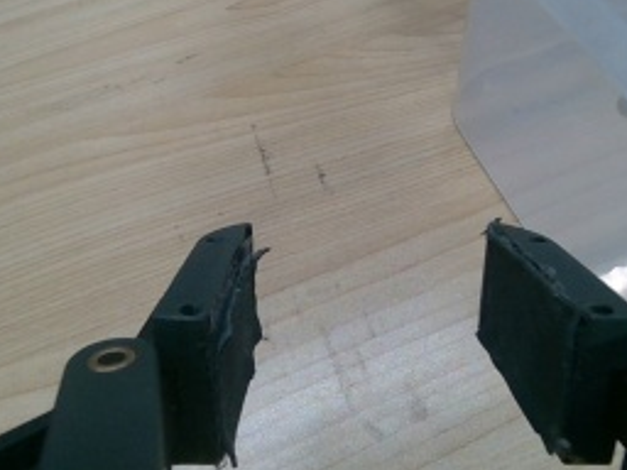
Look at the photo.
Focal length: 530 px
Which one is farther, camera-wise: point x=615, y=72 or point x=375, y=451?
Point x=375, y=451.

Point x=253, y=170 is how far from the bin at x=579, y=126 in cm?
12.9 cm.

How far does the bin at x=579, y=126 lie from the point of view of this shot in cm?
15.4 cm.

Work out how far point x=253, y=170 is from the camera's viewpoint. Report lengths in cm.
23.1 cm.

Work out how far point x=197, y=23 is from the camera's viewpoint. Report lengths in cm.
27.7 cm.

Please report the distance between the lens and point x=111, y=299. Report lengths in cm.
21.0 cm.

